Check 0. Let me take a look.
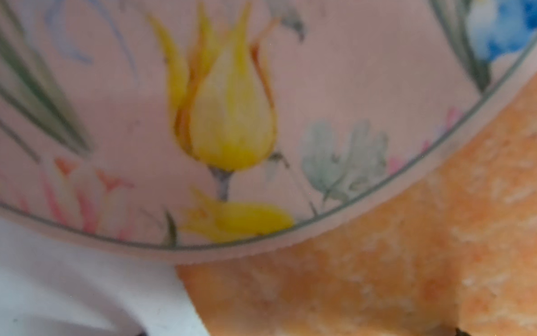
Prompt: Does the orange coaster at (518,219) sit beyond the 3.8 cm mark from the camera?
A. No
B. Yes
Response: B.

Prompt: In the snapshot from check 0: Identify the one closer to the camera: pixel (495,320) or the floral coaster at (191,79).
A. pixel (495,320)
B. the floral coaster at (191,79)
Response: B.

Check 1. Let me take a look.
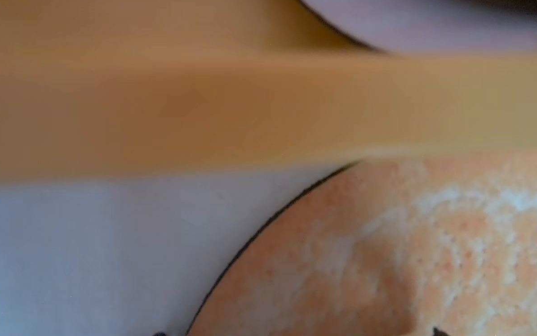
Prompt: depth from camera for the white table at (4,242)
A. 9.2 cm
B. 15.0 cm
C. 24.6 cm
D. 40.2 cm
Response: A.

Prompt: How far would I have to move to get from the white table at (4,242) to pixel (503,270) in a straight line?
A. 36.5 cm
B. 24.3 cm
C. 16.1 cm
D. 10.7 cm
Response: C.

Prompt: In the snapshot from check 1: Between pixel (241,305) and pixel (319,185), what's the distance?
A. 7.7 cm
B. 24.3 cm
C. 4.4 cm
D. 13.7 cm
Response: C.

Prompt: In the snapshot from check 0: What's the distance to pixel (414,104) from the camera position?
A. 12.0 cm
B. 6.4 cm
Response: B.

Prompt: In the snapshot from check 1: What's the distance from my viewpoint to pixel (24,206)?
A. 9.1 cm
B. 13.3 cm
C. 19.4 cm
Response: A.

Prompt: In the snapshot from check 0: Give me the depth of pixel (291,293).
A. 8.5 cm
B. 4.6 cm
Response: A.

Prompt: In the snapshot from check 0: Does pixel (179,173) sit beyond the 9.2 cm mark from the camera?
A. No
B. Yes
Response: A.

